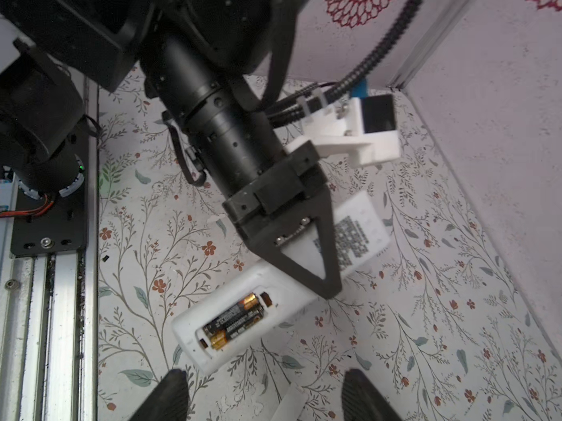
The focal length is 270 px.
left or right for the white remote control at (x=284, y=288)
Return JSON.
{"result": "right"}
After a 2 inches push forward along its pointing axis, is the end effector still shy of the white remote control at (x=284, y=288)? Return JSON.
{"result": true}
